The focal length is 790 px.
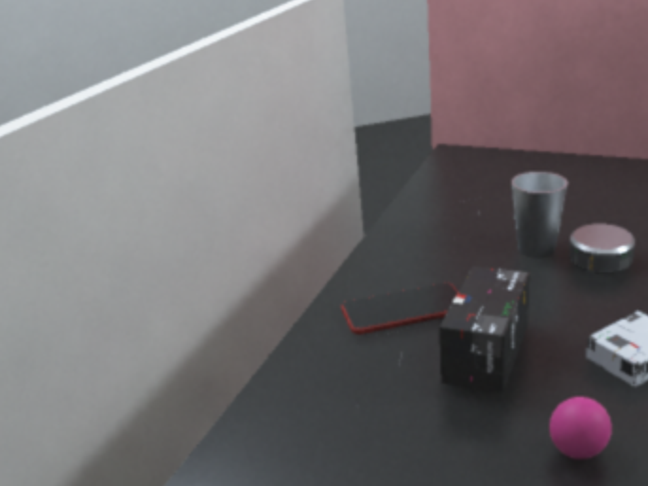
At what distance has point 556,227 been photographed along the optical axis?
101.8 cm

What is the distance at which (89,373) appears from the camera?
0.893 meters

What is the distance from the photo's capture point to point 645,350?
768 mm

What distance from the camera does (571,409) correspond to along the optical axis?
0.661m

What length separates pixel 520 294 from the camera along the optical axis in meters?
0.816

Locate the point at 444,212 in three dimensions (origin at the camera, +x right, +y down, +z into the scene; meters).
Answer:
(0.184, -0.046, 1.193)

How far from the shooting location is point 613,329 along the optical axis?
2.656 feet

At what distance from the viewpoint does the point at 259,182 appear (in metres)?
1.216

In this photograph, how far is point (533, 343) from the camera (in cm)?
85.4

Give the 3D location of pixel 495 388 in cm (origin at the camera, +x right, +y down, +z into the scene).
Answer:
(17.4, 14.8, 77.9)
